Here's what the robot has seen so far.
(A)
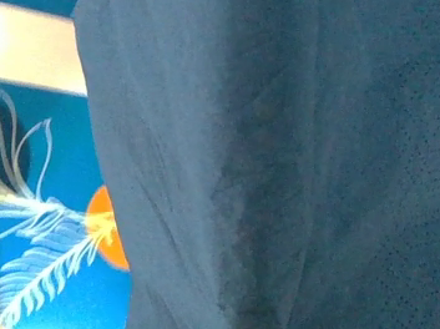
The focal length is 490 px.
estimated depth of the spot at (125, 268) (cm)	78.2
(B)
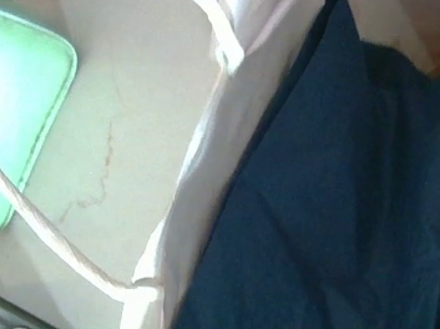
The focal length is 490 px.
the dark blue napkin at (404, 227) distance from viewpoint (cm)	20.6
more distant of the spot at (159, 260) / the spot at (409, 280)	spot at (409, 280)
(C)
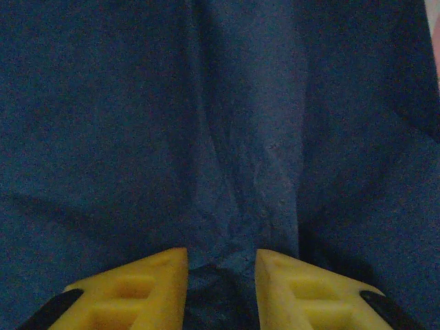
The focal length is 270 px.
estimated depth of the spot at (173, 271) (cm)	7.4
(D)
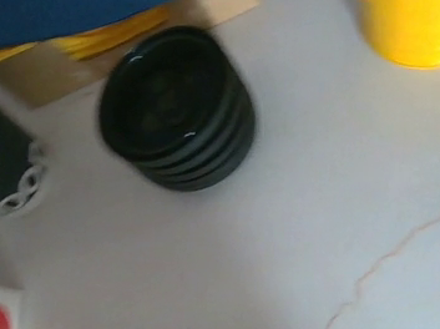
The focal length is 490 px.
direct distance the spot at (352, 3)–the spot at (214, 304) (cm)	22.8
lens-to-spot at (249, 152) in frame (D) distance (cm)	32.6
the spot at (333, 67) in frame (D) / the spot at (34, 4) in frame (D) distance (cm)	21.2
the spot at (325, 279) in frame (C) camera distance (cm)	7.1
